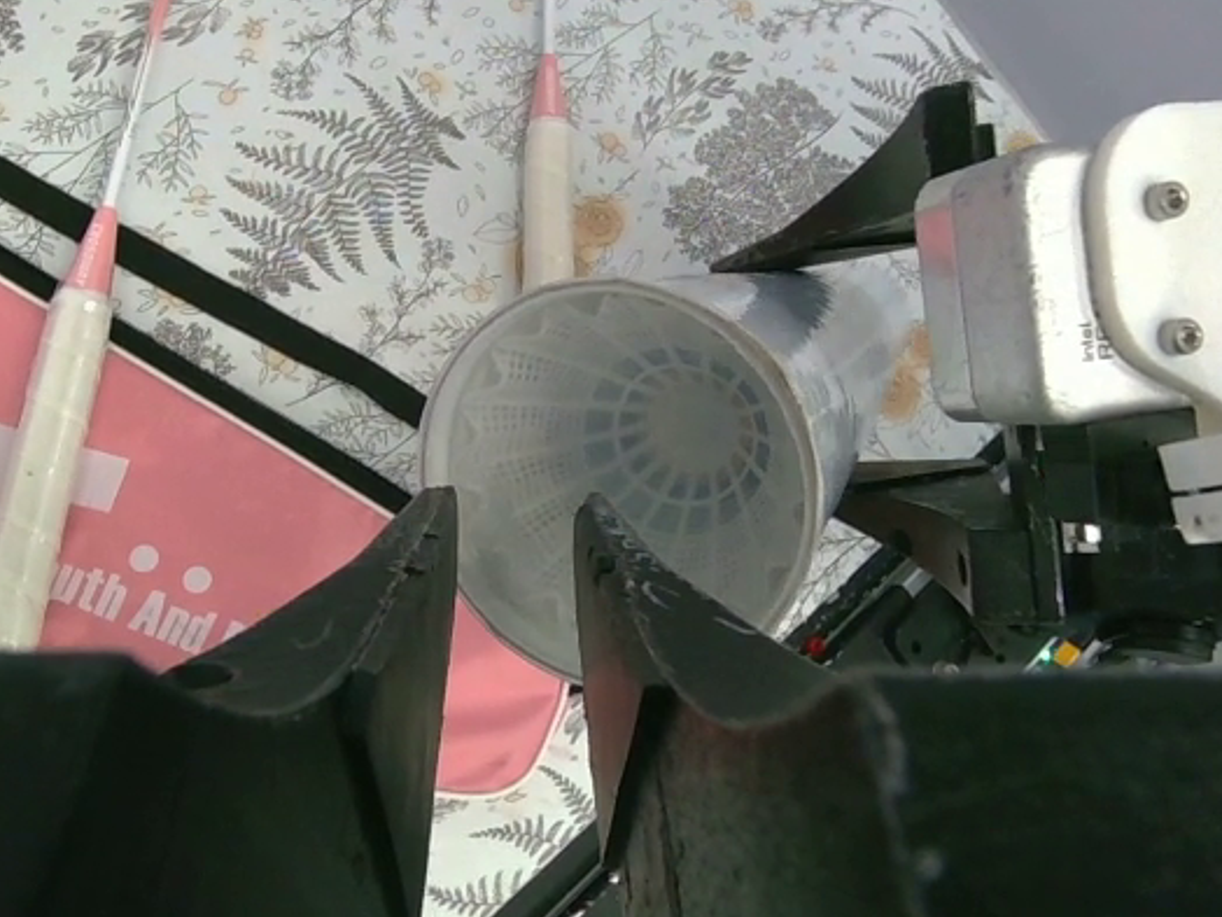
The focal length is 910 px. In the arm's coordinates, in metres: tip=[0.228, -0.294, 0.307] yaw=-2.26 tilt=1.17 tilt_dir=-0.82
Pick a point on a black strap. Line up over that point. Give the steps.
Black strap: pixel (313, 351)
Spot straight below the gripper: (490, 523)
Gap right in the image ≈ -0.016 m
Gap up in the image ≈ 0.119 m
Image right, in the arm's axes = (cos(yaw), sin(yaw)) = (cos(-2.26), sin(-2.26)) = (-0.636, -0.772)
Image up, in the arm's axes = (-sin(yaw), cos(yaw)) = (0.772, -0.636)
Move = gap right * image right + gap up * image up = -0.016 * (-0.636, -0.772) + 0.119 * (0.772, -0.636) = (0.102, -0.063) m
New position = tip + move = (0.228, -0.294) + (0.102, -0.063) = (0.330, -0.357) m
Distance to move = sqrt(0.102^2 + (-0.063)^2) = 0.120 m
Lined up before moving (within 0.02 m)? 0.120 >= 0.02, so no
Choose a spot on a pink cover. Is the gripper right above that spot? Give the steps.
Pink cover: pixel (204, 526)
Spot straight below the gripper: (490, 523)
Gap right in the image ≈ -0.057 m
Gap up in the image ≈ 0.030 m
Image right, in the arm's axes = (cos(yaw), sin(yaw)) = (cos(-2.26), sin(-2.26)) = (-0.636, -0.772)
Image up, in the arm's axes = (-sin(yaw), cos(yaw)) = (0.772, -0.636)
Move = gap right * image right + gap up * image up = -0.057 * (-0.636, -0.772) + 0.030 * (0.772, -0.636) = (0.059, 0.025) m
New position = tip + move = (0.228, -0.294) + (0.059, 0.025) = (0.287, -0.269) m
Distance to move = sqrt(0.059^2 + 0.025^2) = 0.064 m
Lined up (within 0.02 m)? 0.064 >= 0.02, so no
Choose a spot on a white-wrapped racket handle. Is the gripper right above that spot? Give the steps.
White-wrapped racket handle: pixel (17, 572)
Spot straight below the gripper: (490, 523)
Gap right in the image ≈ -0.124 m
Gap up in the image ≈ 0.006 m (as if seen from straight overhead; perspective puts the point's pixel below the landing spot)
Image right, in the arm's axes = (cos(yaw), sin(yaw)) = (cos(-2.26), sin(-2.26)) = (-0.636, -0.772)
Image up, in the arm's axes = (-sin(yaw), cos(yaw)) = (0.772, -0.636)
Move = gap right * image right + gap up * image up = -0.124 * (-0.636, -0.772) + 0.006 * (0.772, -0.636) = (0.083, 0.092) m
New position = tip + move = (0.228, -0.294) + (0.083, 0.092) = (0.311, -0.202) m
Distance to move = sqrt(0.083^2 + 0.092^2) = 0.124 m
Lined up (within 0.02 m)? 0.124 >= 0.02, so no
